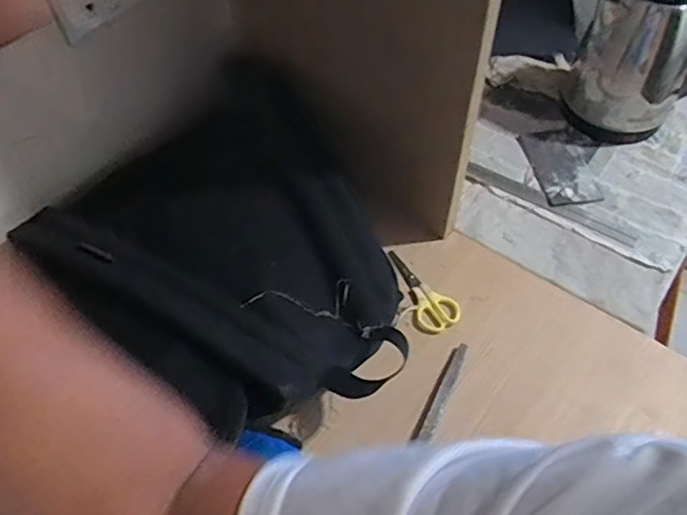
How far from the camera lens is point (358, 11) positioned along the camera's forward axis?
0.668m

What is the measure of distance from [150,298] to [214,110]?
0.295 metres

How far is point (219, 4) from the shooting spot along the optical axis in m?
0.737

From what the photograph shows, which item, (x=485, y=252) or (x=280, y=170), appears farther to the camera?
(x=485, y=252)

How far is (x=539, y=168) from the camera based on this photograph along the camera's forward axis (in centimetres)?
85.5

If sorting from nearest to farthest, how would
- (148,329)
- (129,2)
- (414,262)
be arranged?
(148,329), (129,2), (414,262)

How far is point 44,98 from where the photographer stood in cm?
66.0

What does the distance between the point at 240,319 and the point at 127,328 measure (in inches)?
4.05

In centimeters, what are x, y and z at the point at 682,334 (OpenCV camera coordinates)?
(94.5, 21.4, 166.8)

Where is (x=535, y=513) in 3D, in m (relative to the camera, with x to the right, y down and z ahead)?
(0.068, 0.091, 0.212)

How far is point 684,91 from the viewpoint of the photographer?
0.888 metres

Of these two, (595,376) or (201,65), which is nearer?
(595,376)

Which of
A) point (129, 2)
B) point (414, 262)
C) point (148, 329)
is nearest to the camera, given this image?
point (148, 329)

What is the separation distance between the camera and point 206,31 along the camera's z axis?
75.0 cm

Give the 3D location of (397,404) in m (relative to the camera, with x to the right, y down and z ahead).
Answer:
(0.060, 0.162, 0.664)

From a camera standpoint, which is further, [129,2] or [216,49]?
[216,49]

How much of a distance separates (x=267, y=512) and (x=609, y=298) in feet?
1.899

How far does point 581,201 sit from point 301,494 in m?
0.667

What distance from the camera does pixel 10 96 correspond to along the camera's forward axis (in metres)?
0.631

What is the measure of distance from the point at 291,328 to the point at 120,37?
39.7 centimetres

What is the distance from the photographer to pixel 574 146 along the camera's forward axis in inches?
34.23

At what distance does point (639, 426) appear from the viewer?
624 millimetres

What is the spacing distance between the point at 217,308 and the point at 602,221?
0.513m
